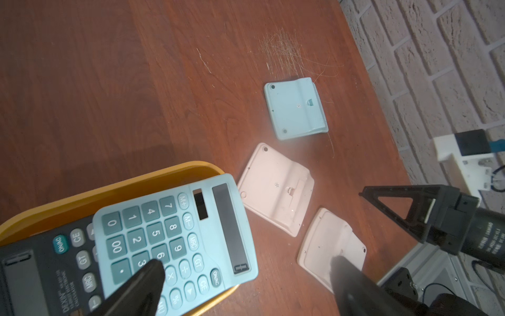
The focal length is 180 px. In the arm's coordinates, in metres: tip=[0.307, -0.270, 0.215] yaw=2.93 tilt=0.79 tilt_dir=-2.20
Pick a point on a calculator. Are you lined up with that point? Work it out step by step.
Calculator: at (185, 226)
Going straight down, the gripper lands at: (209, 234)
Error right in the picture: about -0.027 m
Error up in the picture: about 0.010 m
Picture right, in the arm's axes = (cos(yaw), sin(yaw)) = (cos(2.93), sin(2.93)) = (-0.978, 0.210)
Picture up, in the arm's axes = (-sin(yaw), cos(yaw)) = (-0.210, -0.978)
Move = error right * picture right + error up * picture up = -0.027 * (-0.978, 0.210) + 0.010 * (-0.210, -0.978) = (0.024, -0.015) m
Goal = tip + move = (0.307, -0.270) + (0.024, -0.015) = (0.331, -0.285) m
Length of the move = sqrt(0.024^2 + (-0.015)^2) = 0.028 m
Lined up (within 0.02 m)? 0.028 >= 0.02, so no
